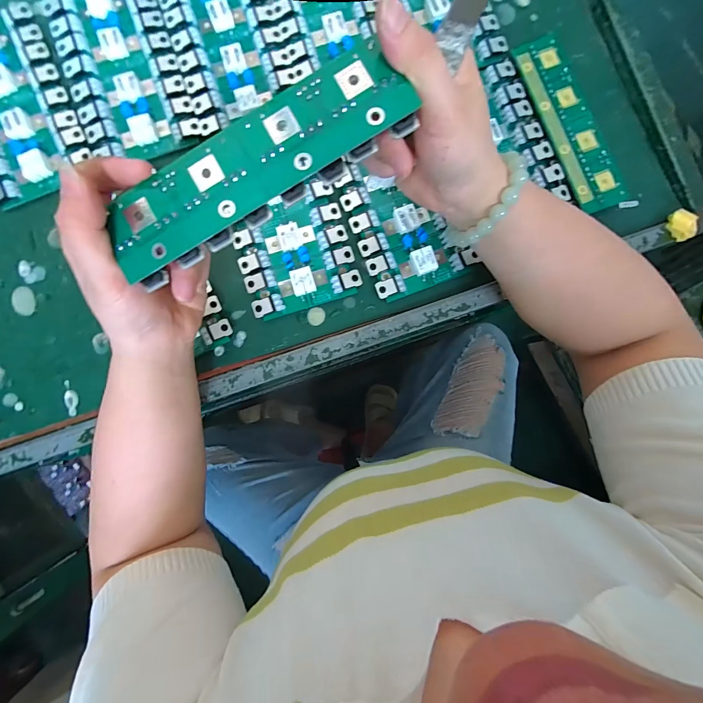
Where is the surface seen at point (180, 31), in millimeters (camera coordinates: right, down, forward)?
(-168, -315, 321)

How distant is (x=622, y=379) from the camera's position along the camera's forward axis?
0.264 metres

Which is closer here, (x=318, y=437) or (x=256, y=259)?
(x=256, y=259)

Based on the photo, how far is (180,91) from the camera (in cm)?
31.6

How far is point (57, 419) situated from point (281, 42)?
0.421m

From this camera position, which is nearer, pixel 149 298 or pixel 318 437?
pixel 149 298

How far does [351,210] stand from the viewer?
12.44 inches

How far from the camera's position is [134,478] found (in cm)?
25.1

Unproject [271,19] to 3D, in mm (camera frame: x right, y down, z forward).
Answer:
(-80, -329, 324)

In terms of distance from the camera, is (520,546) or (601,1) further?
(601,1)

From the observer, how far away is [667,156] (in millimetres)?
320

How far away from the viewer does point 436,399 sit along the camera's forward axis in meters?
0.604

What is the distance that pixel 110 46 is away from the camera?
12.47 inches

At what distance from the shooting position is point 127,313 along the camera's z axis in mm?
195

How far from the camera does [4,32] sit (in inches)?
12.59

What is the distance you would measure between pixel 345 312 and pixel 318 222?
0.089 meters

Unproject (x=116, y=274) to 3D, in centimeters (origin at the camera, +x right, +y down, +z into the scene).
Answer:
(-13.0, -4.3, 18.1)

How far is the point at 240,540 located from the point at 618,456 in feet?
1.853

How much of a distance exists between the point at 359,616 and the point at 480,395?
0.450 metres

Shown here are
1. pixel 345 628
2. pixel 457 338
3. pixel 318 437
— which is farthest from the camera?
pixel 318 437

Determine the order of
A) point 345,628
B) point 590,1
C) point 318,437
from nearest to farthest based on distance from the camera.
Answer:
point 345,628 → point 590,1 → point 318,437

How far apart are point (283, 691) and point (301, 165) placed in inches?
10.56

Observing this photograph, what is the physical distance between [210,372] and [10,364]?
0.191 m
